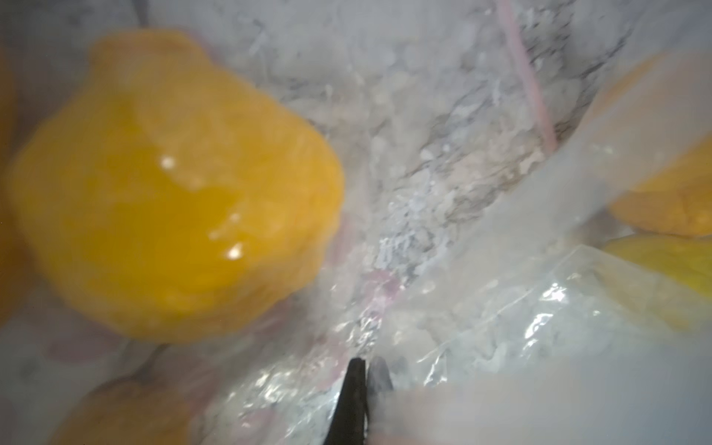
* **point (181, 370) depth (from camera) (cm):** 9.7
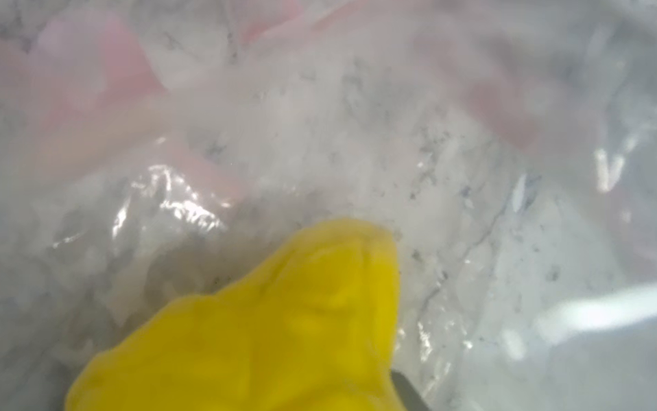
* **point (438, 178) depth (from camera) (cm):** 14.7
